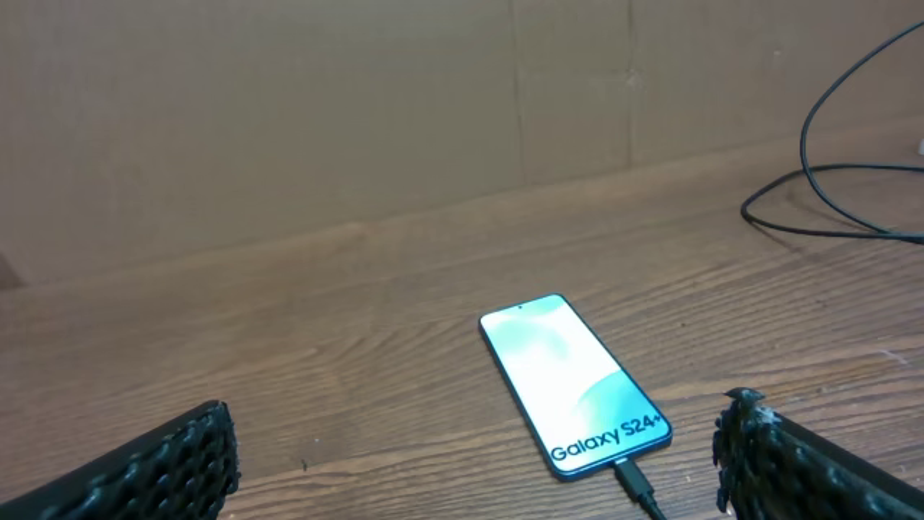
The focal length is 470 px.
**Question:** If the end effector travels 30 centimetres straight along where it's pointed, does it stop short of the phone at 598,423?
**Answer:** no

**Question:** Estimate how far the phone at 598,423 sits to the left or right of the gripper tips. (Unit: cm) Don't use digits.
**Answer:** right eight centimetres

